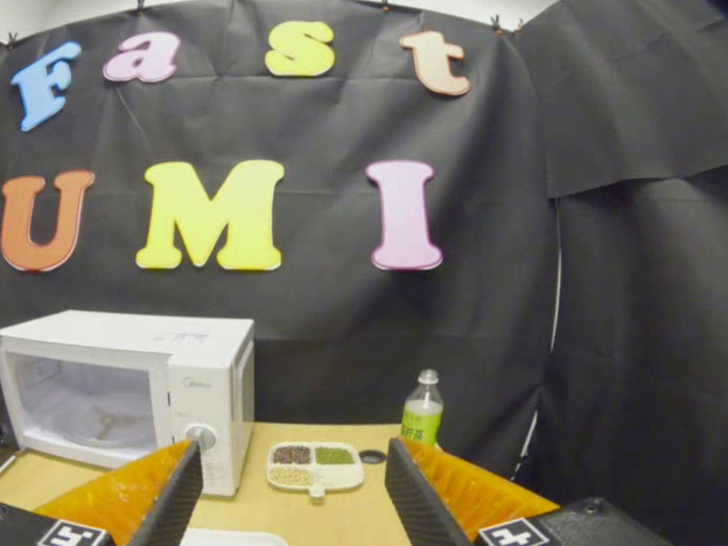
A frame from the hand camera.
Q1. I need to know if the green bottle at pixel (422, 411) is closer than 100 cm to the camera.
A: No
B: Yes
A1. B

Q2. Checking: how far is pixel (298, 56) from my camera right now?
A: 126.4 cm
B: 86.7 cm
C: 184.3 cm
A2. B

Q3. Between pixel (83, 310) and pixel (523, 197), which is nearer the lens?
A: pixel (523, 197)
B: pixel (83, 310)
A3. B

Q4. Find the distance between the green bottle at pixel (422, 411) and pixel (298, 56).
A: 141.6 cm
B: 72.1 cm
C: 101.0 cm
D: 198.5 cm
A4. C

